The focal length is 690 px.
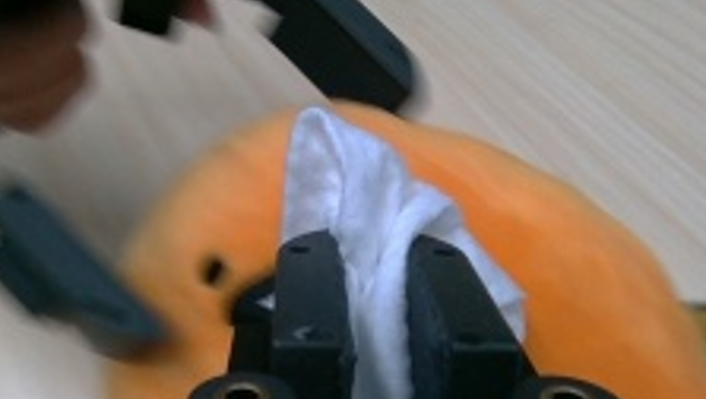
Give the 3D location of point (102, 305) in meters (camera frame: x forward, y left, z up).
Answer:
(0.116, 0.043, -0.018)

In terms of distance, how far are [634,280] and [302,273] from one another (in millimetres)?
60

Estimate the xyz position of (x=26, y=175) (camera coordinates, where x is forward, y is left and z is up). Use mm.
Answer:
(271, 133, 10)

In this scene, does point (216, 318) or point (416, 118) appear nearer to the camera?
point (216, 318)

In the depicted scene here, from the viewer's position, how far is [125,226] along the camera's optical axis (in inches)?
10.00

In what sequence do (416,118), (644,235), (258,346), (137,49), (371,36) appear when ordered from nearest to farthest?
(258,346)
(371,36)
(644,235)
(416,118)
(137,49)

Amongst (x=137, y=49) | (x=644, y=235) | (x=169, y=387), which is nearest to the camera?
(x=169, y=387)

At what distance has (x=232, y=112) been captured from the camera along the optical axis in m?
0.297

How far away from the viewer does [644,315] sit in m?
0.113

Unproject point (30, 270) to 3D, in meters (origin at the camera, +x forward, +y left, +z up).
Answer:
(0.112, 0.055, -0.012)

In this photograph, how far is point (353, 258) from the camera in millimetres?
101

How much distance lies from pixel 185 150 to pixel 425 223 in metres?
0.192

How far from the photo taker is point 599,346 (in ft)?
0.358

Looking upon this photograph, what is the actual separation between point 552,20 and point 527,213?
25.2cm

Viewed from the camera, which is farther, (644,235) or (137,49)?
(137,49)

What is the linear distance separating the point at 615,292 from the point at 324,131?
0.055 m

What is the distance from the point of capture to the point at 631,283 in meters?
0.116

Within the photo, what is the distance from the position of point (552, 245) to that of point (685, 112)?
216mm

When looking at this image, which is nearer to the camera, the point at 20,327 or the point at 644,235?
the point at 20,327

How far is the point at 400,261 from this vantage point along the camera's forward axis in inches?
3.90

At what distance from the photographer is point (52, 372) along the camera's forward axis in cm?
21.2

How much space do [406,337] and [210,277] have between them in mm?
40

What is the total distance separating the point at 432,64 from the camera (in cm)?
31.9
